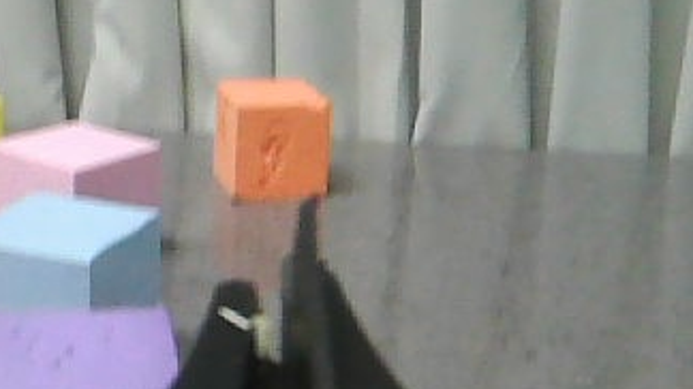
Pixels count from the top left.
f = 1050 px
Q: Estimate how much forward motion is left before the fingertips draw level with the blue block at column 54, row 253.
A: 23.2 cm
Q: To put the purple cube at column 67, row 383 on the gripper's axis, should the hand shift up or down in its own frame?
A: down
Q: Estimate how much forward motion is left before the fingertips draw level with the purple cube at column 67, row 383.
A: 14.2 cm
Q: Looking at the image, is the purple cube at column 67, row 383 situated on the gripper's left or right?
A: left
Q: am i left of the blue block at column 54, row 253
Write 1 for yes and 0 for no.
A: 0
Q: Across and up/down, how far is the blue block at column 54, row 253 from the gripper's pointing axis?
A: 7.8 cm left and 12.4 cm down
